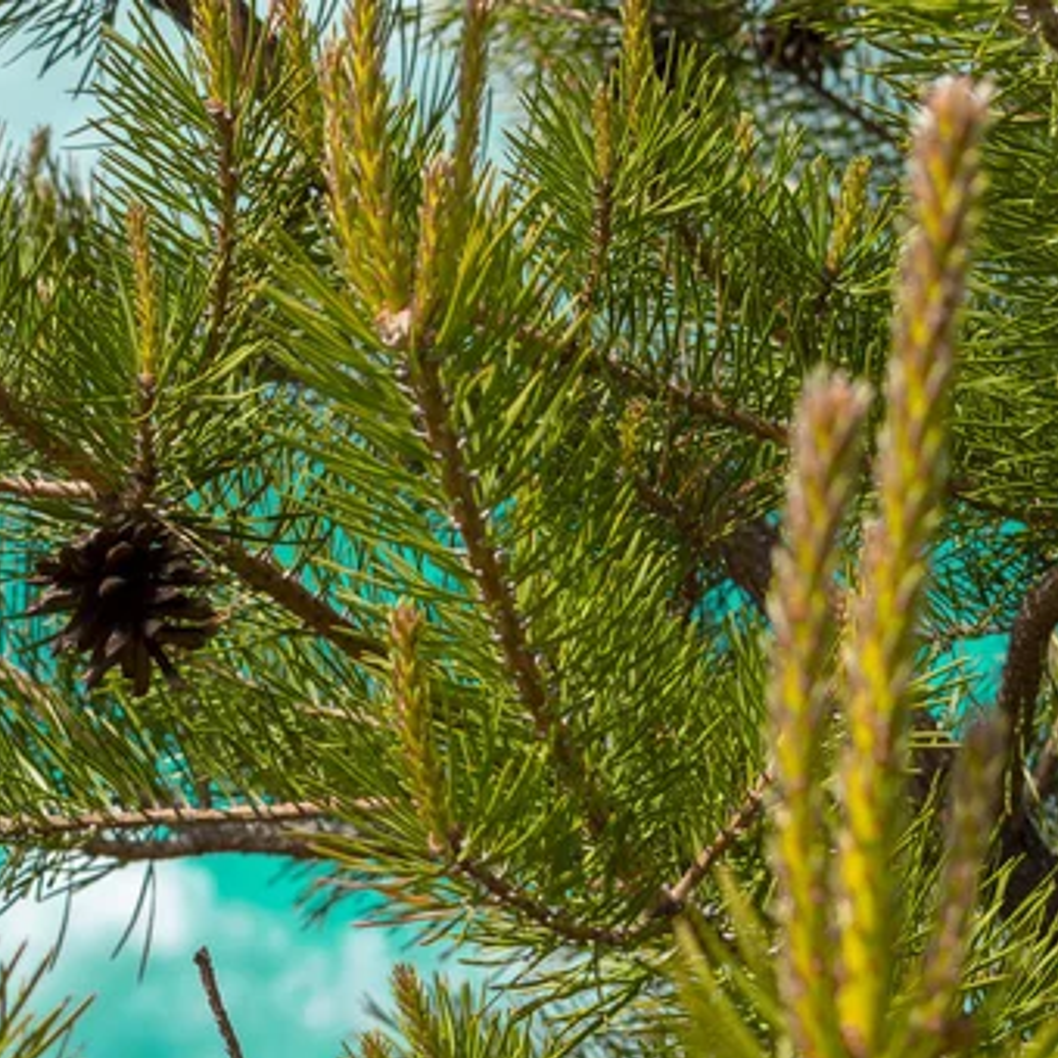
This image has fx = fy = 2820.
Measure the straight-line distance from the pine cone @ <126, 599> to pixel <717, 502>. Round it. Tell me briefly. Estimated: 7in.
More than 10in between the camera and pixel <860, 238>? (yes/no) Yes
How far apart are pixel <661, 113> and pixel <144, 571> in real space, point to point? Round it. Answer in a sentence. It comes to 7in.
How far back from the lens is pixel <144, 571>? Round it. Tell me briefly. 28in, roughly.
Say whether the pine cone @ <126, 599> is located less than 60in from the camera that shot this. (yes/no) Yes
